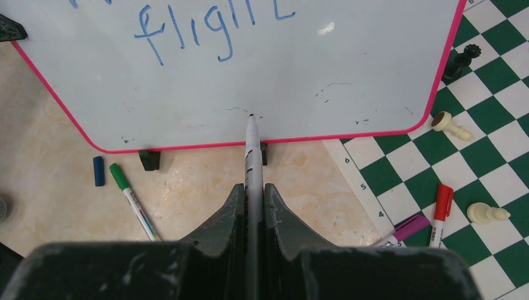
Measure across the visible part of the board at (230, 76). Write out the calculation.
Real size ≈ 43.5 cm
Edge pixels: (38, 76), (440, 76)
Apparent size = 440 - 38 = 402 px
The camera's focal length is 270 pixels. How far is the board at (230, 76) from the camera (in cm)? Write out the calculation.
Distance = focal length · real size / apparent size = 270 · 43.5 / 402 = 29.2 cm
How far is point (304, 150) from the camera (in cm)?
34.6
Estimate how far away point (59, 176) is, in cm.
39.2
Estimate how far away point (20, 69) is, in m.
0.445
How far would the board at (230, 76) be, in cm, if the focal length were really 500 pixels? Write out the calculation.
Distance = focal length · real size / apparent size = 500 · 43.5 / 402 = 54.1 cm
